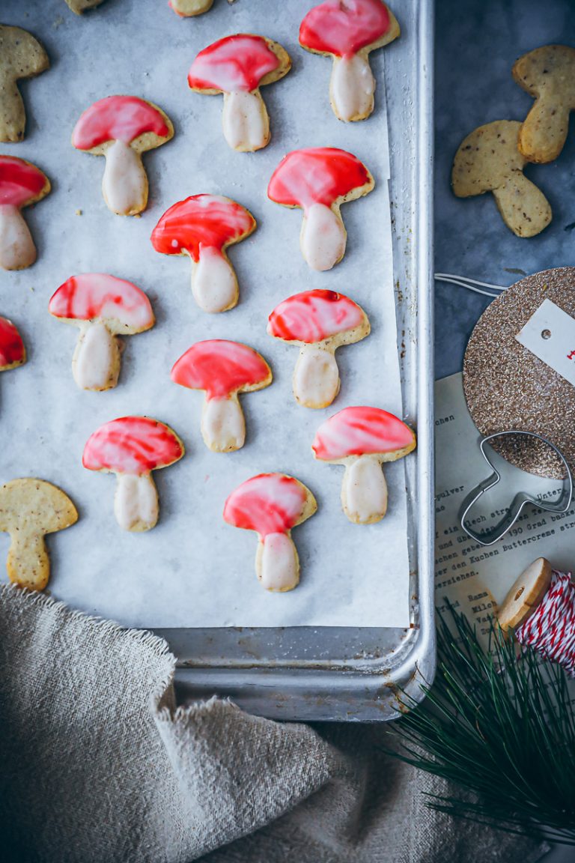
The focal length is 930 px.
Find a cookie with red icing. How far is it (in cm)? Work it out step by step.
Position in the image: (317, 340)
Opposite edges: (313, 407), (322, 290)
Apparent span = sqrt((322 - 313)**2 + (407 - 290)**2) = 117 px
Actual span ~ 5.2 cm
Distance = focal length * actual span / apparent span = 930 * 5.2 / 117 = 41.3 cm
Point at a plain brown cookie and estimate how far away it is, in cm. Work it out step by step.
Position in the image: (501, 177)
Opposite edges: (471, 132), (539, 233)
Apparent span = sqrt((539 - 471)**2 + (233 - 132)**2) = 122 px
Actual span ~ 5.8 cm
Distance = focal length * actual span / apparent span = 930 * 5.8 / 122 = 44.2 cm
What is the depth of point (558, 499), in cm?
45.6
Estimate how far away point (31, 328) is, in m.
0.430
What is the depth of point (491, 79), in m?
0.452
